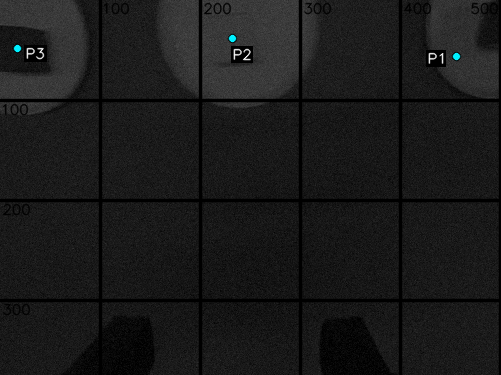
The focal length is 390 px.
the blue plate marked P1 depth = 48.0 centimeters
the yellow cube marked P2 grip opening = 4.9 centimeters
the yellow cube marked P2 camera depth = 43.0 centimeters
